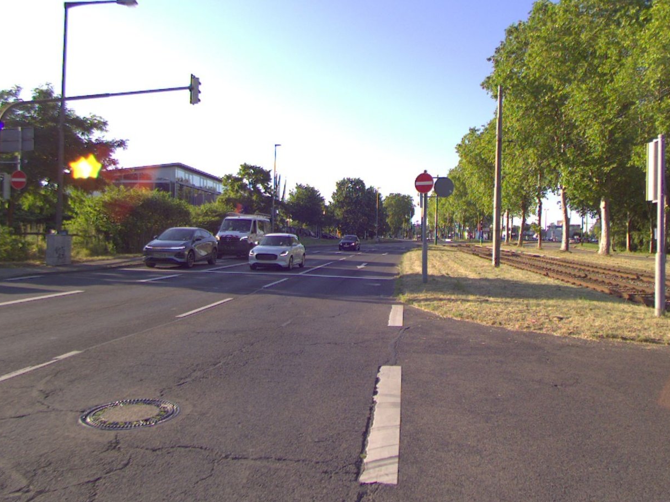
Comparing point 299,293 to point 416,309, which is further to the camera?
point 299,293

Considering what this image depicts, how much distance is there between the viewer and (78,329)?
322 inches

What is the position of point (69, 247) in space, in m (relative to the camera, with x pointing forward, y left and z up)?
(25.09, 12.22, 0.17)

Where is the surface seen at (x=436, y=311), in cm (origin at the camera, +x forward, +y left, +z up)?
(1080, -199, -115)

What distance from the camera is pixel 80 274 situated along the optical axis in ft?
56.5

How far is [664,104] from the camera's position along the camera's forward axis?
30527 mm

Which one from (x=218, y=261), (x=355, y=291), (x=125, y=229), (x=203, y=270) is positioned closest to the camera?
(x=355, y=291)

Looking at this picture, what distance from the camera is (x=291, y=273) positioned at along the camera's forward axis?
65.2ft

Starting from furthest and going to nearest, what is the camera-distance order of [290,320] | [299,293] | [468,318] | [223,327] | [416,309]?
1. [299,293]
2. [416,309]
3. [468,318]
4. [290,320]
5. [223,327]

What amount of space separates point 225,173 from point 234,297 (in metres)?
46.7

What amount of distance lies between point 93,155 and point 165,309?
14492mm

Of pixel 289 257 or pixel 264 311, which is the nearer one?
pixel 264 311

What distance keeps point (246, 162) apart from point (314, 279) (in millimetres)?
41417

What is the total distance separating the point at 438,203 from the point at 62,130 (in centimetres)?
6138

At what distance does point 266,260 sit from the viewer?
2192 centimetres

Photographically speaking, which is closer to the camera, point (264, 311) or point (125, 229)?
point (264, 311)

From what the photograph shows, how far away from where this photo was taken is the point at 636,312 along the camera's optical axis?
10137 mm

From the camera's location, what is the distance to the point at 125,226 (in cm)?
2970

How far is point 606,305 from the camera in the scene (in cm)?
1085

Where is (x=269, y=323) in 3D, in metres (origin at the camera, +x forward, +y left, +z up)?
(8.99, 1.07, -1.14)

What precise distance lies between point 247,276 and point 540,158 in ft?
142

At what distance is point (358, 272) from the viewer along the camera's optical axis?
21224 millimetres

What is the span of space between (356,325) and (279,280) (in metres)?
8.33
